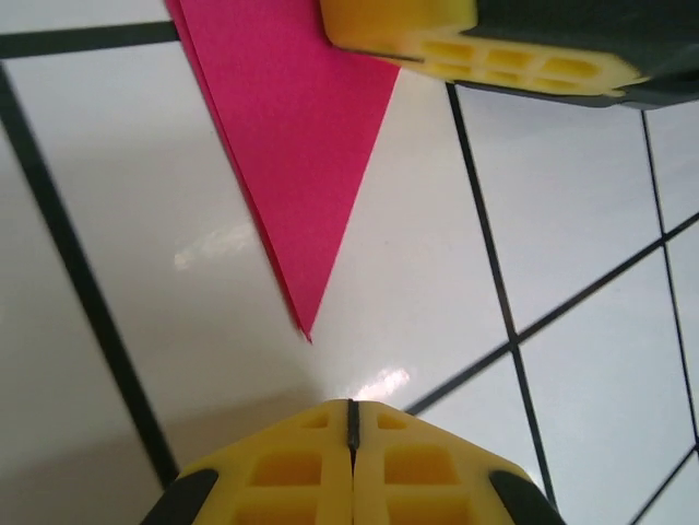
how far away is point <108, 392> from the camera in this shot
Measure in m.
0.079 metres.
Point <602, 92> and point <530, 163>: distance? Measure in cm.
4.6 centimetres.
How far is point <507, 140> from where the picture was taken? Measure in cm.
13.1 centimetres.
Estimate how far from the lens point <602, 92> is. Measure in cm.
9.1 centimetres.
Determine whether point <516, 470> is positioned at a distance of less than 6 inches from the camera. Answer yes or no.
Yes.
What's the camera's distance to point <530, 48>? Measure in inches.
2.9 inches.
